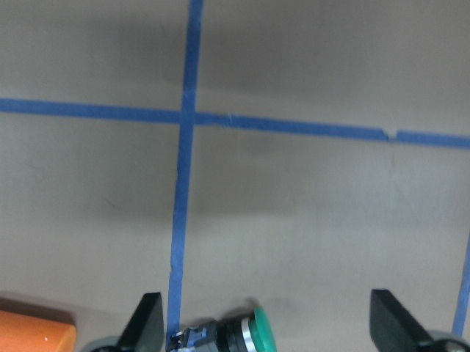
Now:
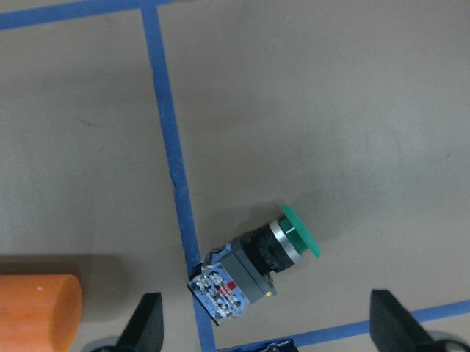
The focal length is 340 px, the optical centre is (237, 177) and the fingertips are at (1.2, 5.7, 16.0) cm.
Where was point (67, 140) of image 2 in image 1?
[91, 215]
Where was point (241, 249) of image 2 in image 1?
[213, 340]
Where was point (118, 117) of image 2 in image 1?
[139, 206]
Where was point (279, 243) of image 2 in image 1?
[244, 342]
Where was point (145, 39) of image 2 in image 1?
[178, 148]
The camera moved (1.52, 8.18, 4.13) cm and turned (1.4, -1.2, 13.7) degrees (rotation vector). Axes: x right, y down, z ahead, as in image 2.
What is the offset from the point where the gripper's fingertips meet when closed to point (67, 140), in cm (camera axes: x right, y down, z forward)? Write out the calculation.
In image 1: (91, 215)
Lens distortion: small
Without the rotation = (91, 215) rotated by (-1.4, 1.2, -13.7) degrees = (113, 256)
Parallax in y = 256 - 140 = 116 px
Pixels from centre = 256 - 177 = 79 px
Depth = (focal length · move down - pixels from centre · move ahead) / parallax = (340 · 8.18 - 79 · 4.13) / 116 = (2781.2 - 326.27) / 116 = 2454.93 / 116 = 21.2 cm
Right of the camera = (x - centre x) · depth / focal length = (67 - 237) · 21.2 / 340 = -10.6 cm
Down from the camera = (y - centre y) · depth / focal length = (140 - 177) · 21.2 / 340 = -2.3 cm
Offset = (right, down, depth) - fingertips = (-10.6, -2.3, 21.2) - (1.2, 5.7, 16.0) = (-11.8, -8.0, 5.2) cm
Between the fingers? no
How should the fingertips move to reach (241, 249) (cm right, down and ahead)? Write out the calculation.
In image 1: (213, 340)
Lens distortion: small
Without the rotation = (213, 340) rotated by (-1.4, 1.2, -13.7) degrees = (261, 350)
Parallax in y = 350 - 249 = 101 px
Pixels from centre = 350 - 177 = 173 px
Depth = (focal length · move down - pixels from centre · move ahead) / parallax = (340 · 8.18 - 173 · 4.13) / 101 = (2781.2 - 714.49) / 101 = 2066.71 / 101 = 20.5 cm
Right of the camera = (x - centre x) · depth / focal length = (241 - 237) · 20.5 / 340 = 0.2 cm
Down from the camera = (y - centre y) · depth / focal length = (249 - 177) · 20.5 / 340 = 4.3 cm
Offset = (right, down, depth) - fingertips = (0.2, 4.3, 20.5) - (1.2, 5.7, 16.0) = (-1.0, -1.4, 4.5) cm
Between the fingers? no
